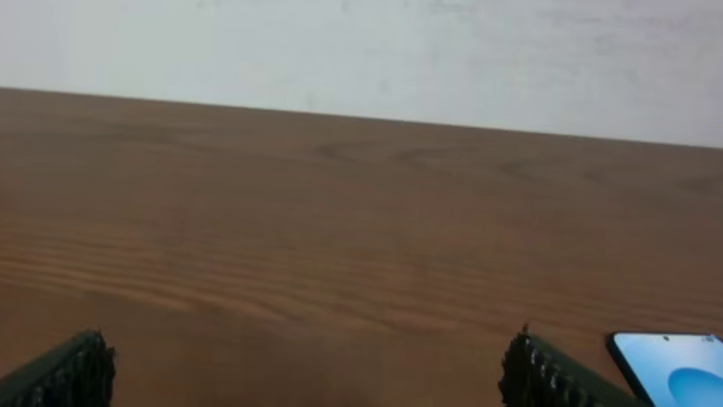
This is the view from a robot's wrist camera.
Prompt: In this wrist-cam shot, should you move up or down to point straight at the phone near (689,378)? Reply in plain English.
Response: Down, in its own frame.

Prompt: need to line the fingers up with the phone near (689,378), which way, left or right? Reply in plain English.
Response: Pretty sure it's right.

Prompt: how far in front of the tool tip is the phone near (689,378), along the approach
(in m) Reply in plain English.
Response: About 0.136 m.

